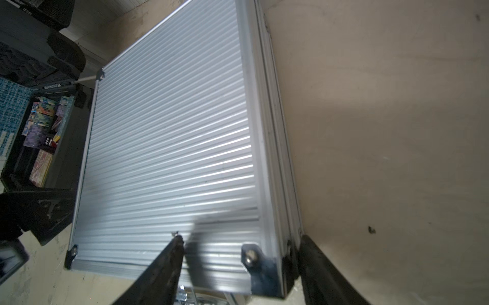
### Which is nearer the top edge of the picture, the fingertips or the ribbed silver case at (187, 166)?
the ribbed silver case at (187, 166)

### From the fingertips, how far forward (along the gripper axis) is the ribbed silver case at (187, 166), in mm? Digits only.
34

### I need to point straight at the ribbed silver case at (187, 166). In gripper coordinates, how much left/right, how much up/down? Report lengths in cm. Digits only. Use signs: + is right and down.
[-3.7, -2.9]

